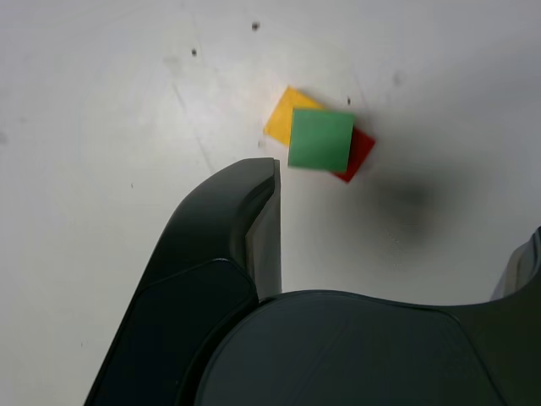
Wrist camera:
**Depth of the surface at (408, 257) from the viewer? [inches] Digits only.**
11.9

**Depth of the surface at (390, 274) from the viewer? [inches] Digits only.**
12.1

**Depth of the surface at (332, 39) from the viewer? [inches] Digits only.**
10.0

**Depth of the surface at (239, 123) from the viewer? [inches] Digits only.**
11.2

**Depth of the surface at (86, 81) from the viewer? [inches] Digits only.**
11.5

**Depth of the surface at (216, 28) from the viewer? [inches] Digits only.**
10.4

